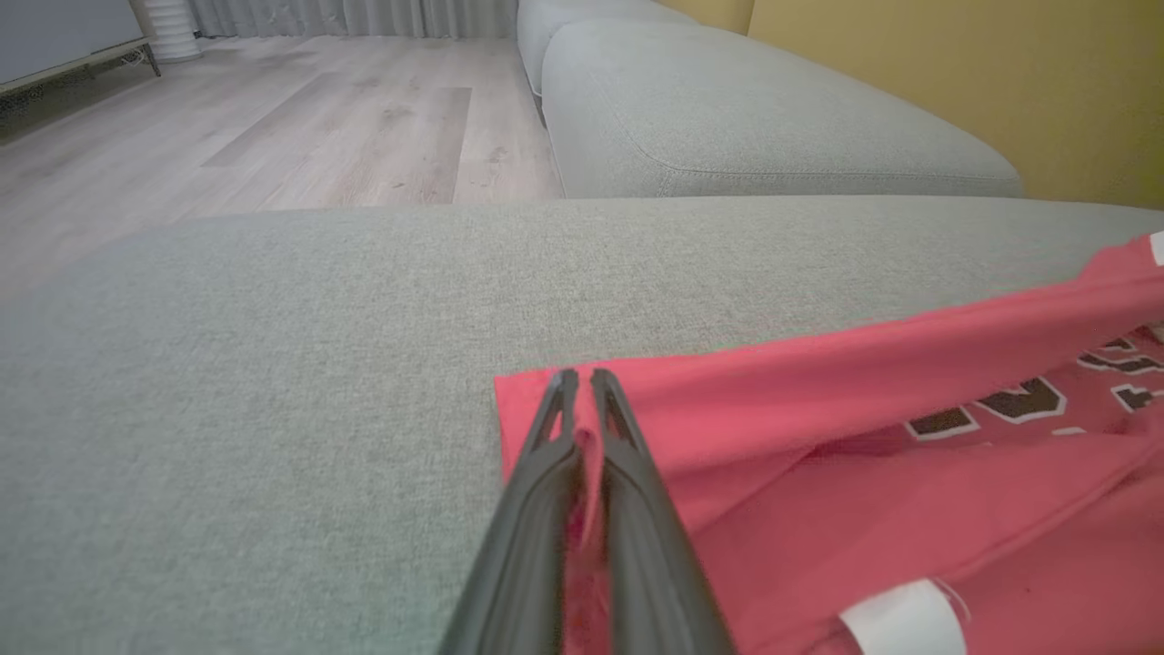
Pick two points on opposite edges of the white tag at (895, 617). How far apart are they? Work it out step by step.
Real span: about 2.8 cm
Endpoints: (840, 617), (957, 617)
Apparent span = 957 - 840 = 117 px
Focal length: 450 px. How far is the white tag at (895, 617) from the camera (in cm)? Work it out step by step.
Depth = focal length * real span / apparent span = 450 * 2.8 / 117 = 10.8 cm
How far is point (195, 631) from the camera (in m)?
0.108
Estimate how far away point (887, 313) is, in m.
0.209
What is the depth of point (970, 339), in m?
0.165
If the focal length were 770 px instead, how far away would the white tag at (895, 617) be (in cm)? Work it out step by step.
Depth = focal length * real span / apparent span = 770 * 2.8 / 117 = 18.4 cm
